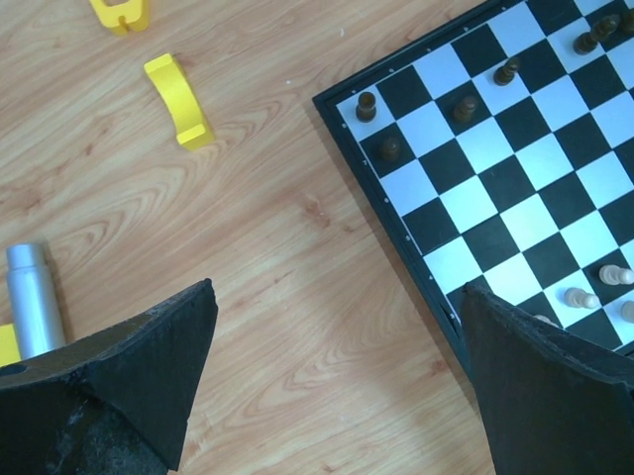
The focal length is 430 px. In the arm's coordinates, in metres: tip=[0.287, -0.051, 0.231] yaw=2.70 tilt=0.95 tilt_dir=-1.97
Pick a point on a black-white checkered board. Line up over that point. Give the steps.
Black-white checkered board: at (594, 162)
Spot straight below the gripper: (353, 276)
Error right in the picture ≈ 0.196 m
Error up in the picture ≈ 0.095 m
Picture right, in the arm's axes = (cos(yaw), sin(yaw)) = (cos(2.70), sin(2.70)) = (-0.904, 0.427)
Picture up, in the arm's axes = (-sin(yaw), cos(yaw)) = (-0.427, -0.904)
Move = error right × picture right + error up × picture up = 0.196 × (-0.904, 0.427) + 0.095 × (-0.427, -0.904) = (-0.218, -0.002) m
New position = tip + move = (0.287, -0.051) + (-0.218, -0.002) = (0.069, -0.053) m
Length of the move = √((-0.218)² + (-0.002)²) = 0.218 m
Lined up before moving (within 0.02 m)? 0.218 ≥ 0.02, so no
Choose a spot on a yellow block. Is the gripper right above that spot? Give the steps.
Yellow block: at (162, 69)
Spot straight below the gripper: (353, 276)
Error right in the picture ≈ -0.159 m
Error up in the picture ≈ 0.170 m
Picture right, in the arm's axes = (cos(yaw), sin(yaw)) = (cos(2.70), sin(2.70)) = (-0.904, 0.427)
Picture up, in the arm's axes = (-sin(yaw), cos(yaw)) = (-0.427, -0.904)
Move = error right × picture right + error up × picture up = -0.159 × (-0.904, 0.427) + 0.170 × (-0.427, -0.904) = (0.071, -0.222) m
New position = tip + move = (0.287, -0.051) + (0.071, -0.222) = (0.358, -0.273) m
Length of the move = √(0.071² + (-0.222)²) = 0.233 m
Lined up (within 0.02 m)? 0.233 ≥ 0.02, so no
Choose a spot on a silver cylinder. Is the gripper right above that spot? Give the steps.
Silver cylinder: at (38, 322)
Spot straight below the gripper: (353, 276)
Error right in the picture ≈ -0.256 m
Error up in the picture ≈ -0.040 m
Picture right, in the arm's axes = (cos(yaw), sin(yaw)) = (cos(2.70), sin(2.70)) = (-0.904, 0.427)
Picture up, in the arm's axes = (-sin(yaw), cos(yaw)) = (-0.427, -0.904)
Move = error right × picture right + error up × picture up = -0.256 × (-0.904, 0.427) + (-0.040) × (-0.427, -0.904) = (0.249, -0.073) m
New position = tip + move = (0.287, -0.051) + (0.249, -0.073) = (0.536, -0.124) m
Length of the move = √(0.249² + (-0.073)²) = 0.259 m
Lined up (within 0.02 m)? 0.259 ≥ 0.02, so no
